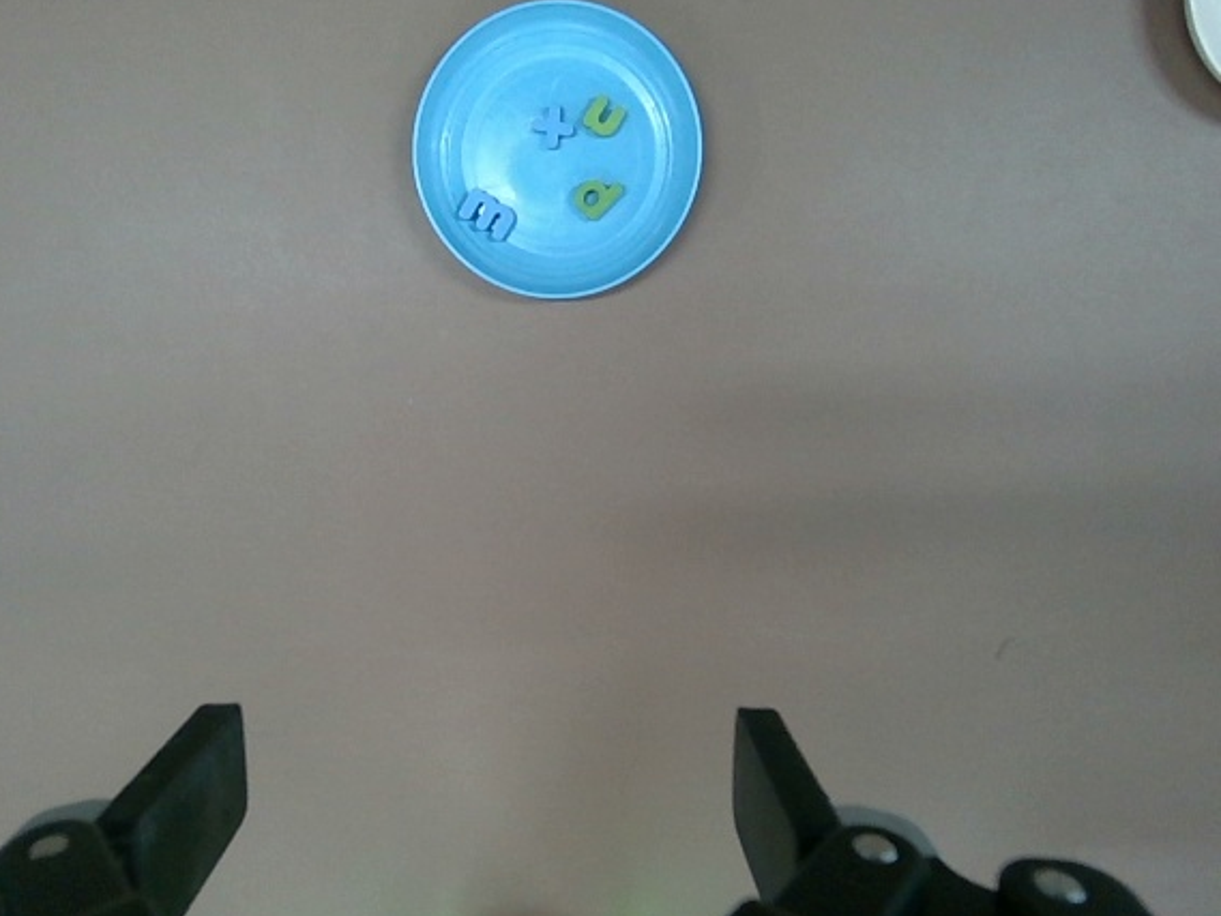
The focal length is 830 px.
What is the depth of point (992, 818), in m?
0.670
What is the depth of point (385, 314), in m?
0.617
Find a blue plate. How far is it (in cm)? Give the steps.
Pixel: (655, 196)
Opposite edges: (413, 149), (702, 149)
Apparent size = 702 - 413 = 289 px
Actual size ≈ 19.9 cm
Distance from the camera = focal length × actual size / apparent size = 830 × 19.9 / 289 = 57.2 cm
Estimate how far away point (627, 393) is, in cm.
62.2
